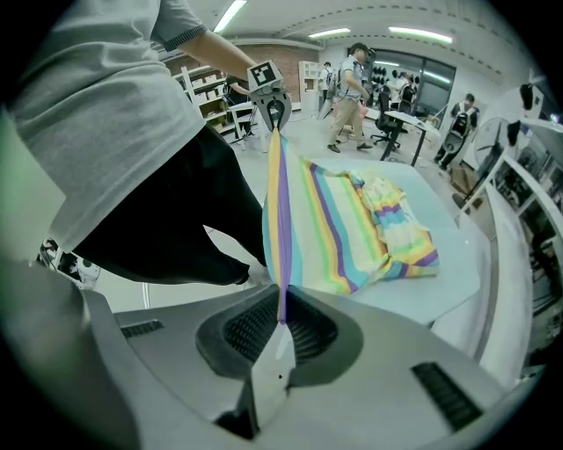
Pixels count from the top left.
point (257, 136) compared to point (317, 191), nearer: point (317, 191)
point (315, 112) distance from viewpoint (cm): 379.8
point (371, 267) camera range (cm): 25.3
3D dist point (378, 253) to point (257, 136) (cm): 311.5
point (387, 245) distance from viewpoint (cm): 26.9
